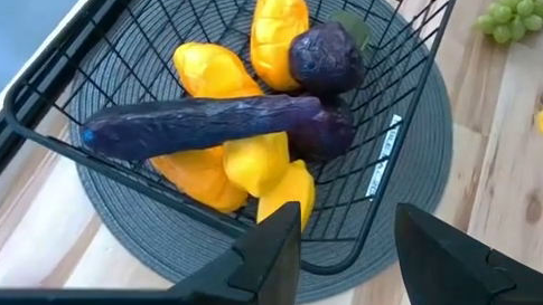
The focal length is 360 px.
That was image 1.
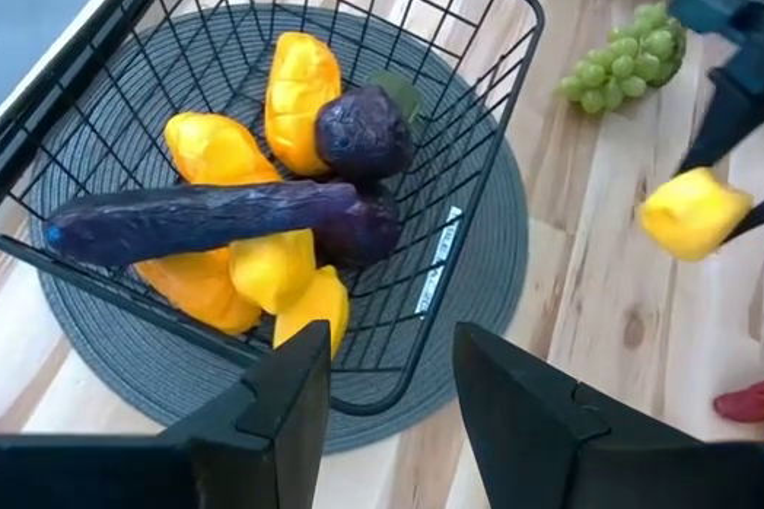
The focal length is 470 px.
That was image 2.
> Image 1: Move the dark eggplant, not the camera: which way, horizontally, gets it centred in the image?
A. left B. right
B
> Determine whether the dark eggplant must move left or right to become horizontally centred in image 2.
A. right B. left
A
